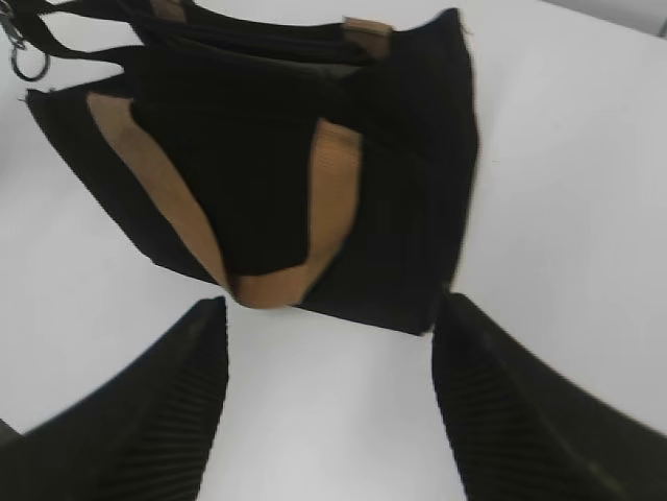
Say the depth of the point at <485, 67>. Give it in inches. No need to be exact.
I'd estimate 18 inches.
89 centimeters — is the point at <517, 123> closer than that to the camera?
yes
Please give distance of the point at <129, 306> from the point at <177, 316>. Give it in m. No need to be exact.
Roughly 0.04 meters in a straight line.
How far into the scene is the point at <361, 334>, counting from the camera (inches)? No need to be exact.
Around 15 inches.
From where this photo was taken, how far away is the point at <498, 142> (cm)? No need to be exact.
43 centimeters from the camera.
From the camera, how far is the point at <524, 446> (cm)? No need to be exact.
Roughly 7 centimeters.
